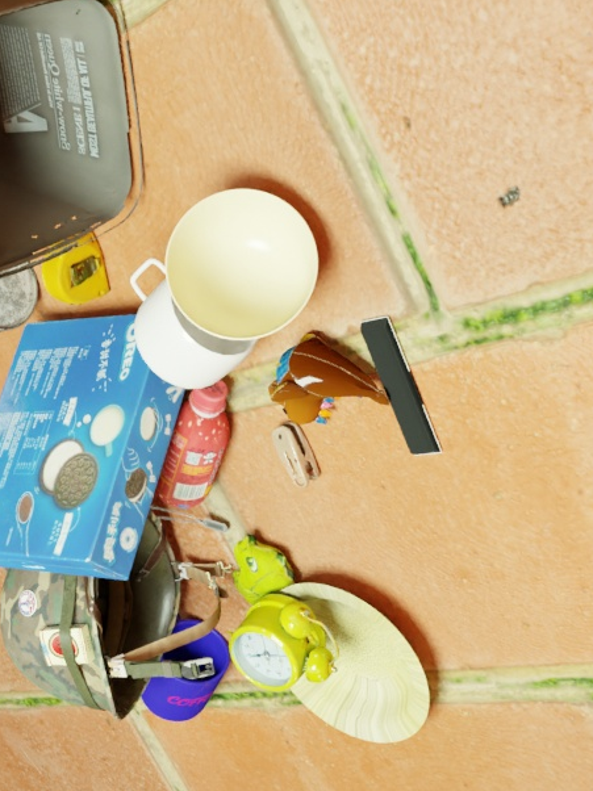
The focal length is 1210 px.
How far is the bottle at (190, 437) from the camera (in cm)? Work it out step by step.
Edges: (220, 380), (178, 509)
Physical size across the line of sight ≈ 12.5 cm
Size in the image = √((220 - 178)² + (509 - 380)²) = 136 px
Depth = focal length · physical size / size in the image = 1210 · 12.5 / 136 = 111.2 cm
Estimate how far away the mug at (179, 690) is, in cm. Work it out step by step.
Edges: (199, 620), (153, 714)
Physical size across the line of sight ≈ 11.4 cm
Size in the image = √((199 - 153)² + (714 - 620)²) = 105 px
Depth = focal length · physical size / size in the image = 1210 · 11.4 / 105 = 131.4 cm
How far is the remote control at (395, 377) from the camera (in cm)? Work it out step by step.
Edges: (372, 319), (428, 454)
Physical size across the line of sight ≈ 11.9 cm
Size in the image = √((428 - 372)² + (454 - 319)²) = 146 px
Depth = focal length · physical size / size in the image = 1210 · 11.9 / 146 = 98.6 cm
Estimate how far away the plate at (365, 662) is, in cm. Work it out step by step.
Edges: (354, 594), (354, 738)
Physical size across the line of sight ≈ 13.8 cm
Size in the image = 738 - 594 = 144 px
Depth = focal length · physical size / size in the image = 1210 · 13.8 / 144 = 116.0 cm
